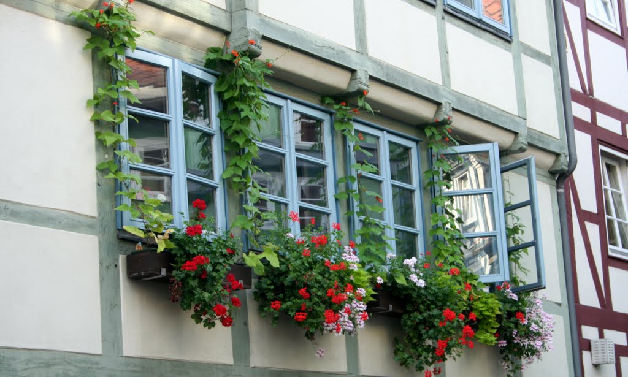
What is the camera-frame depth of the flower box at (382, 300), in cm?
895.3
